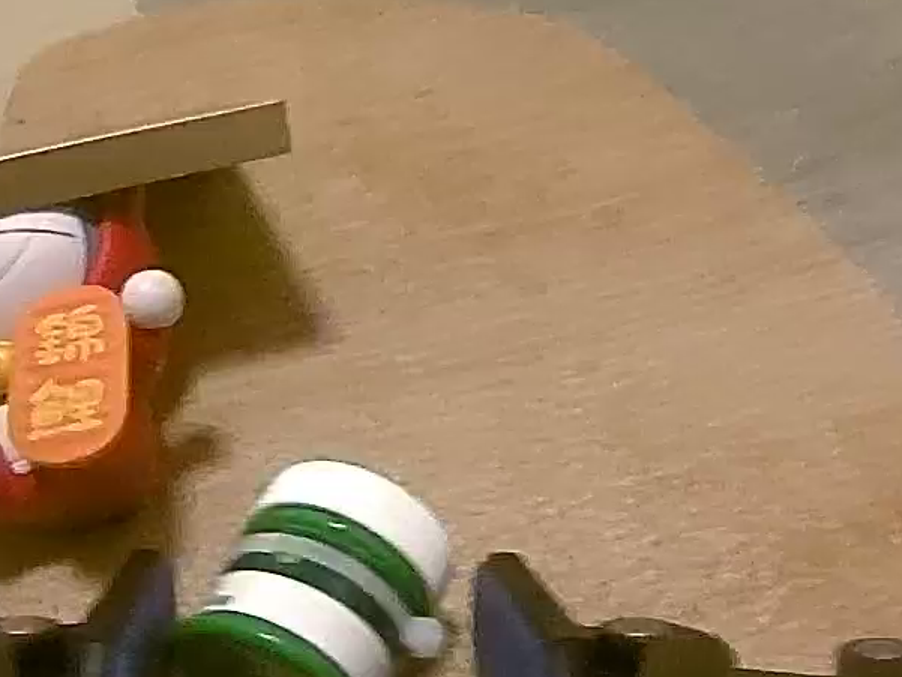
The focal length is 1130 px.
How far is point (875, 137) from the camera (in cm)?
27.1
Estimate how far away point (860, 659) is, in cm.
8.3
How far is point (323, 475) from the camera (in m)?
0.156
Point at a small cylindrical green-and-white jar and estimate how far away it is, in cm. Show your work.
Location: (306, 635)
Endpoints: (233, 557), (405, 664)
Apparent span = sqrt((405 - 233)^2 + (664 - 557)^2) = 203 px
Real span ≈ 2.7 cm
Distance = focal length * real span / apparent span = 1130 * 2.7 / 203 = 15.0 cm
